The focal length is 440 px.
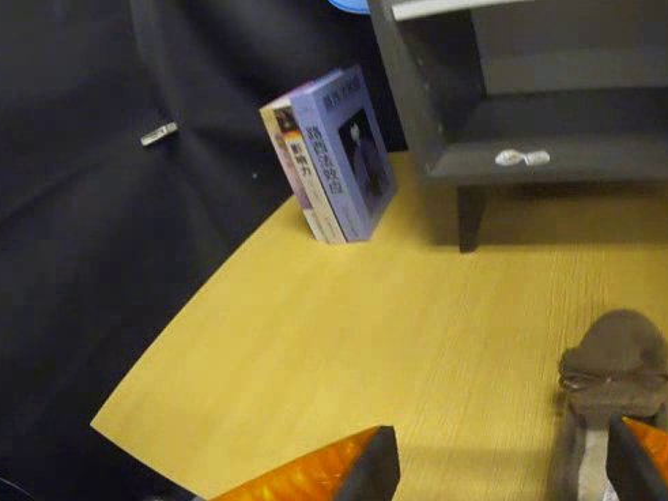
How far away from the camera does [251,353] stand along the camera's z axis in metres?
0.549

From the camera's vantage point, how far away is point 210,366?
55.7cm

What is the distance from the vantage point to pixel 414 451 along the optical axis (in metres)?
0.335

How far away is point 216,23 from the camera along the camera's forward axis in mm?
840

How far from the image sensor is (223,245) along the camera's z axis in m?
1.176

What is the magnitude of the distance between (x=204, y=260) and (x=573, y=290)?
941mm

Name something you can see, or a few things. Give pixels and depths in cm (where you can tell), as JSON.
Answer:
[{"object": "brown slipper-like shoe", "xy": [614, 392]}, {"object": "wooden floor", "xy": [355, 351], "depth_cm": 47.8}]

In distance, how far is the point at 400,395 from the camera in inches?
15.63

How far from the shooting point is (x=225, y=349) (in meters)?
0.581

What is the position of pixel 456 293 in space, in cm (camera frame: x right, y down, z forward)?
(14.1, 5.8, 49.7)

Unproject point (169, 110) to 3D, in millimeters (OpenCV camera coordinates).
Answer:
(-443, -369, 986)

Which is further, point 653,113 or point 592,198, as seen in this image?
point 592,198

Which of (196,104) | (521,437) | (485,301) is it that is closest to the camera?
(521,437)

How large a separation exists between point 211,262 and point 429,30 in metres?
0.882

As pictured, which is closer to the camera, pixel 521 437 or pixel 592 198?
pixel 521 437

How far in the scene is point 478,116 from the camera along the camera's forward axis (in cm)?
57.9

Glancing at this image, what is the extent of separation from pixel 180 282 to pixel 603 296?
3.218ft

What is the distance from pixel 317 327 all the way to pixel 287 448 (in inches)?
7.68
